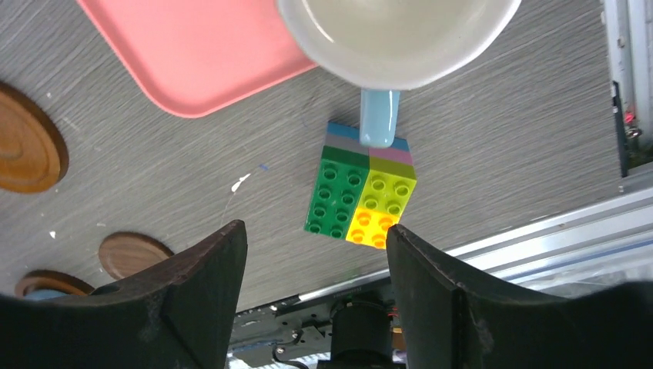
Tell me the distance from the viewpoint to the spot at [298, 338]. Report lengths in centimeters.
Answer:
41.5 centimeters
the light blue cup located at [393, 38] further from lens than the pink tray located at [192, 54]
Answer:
no
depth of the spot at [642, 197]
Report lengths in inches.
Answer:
10.6 inches
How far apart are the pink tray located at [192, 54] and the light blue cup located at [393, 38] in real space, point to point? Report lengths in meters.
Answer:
0.170 meters
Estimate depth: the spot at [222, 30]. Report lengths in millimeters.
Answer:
224 millimeters
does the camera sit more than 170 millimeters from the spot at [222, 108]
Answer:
yes
